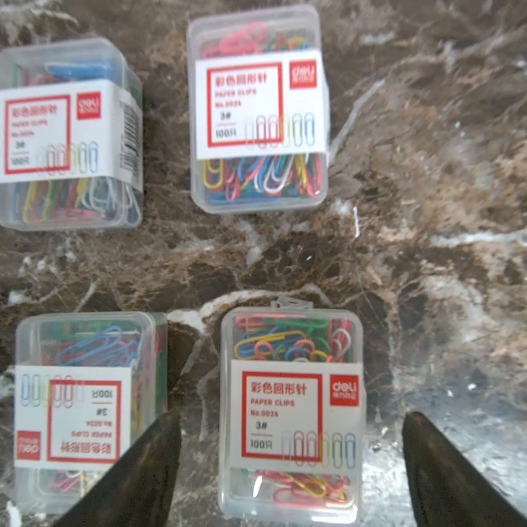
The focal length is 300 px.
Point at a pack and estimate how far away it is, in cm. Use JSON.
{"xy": [292, 411], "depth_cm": 10.5}
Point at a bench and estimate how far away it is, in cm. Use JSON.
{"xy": [511, 227], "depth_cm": 12.3}
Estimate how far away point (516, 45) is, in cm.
12.5
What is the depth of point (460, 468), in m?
0.07
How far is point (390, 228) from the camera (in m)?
0.13
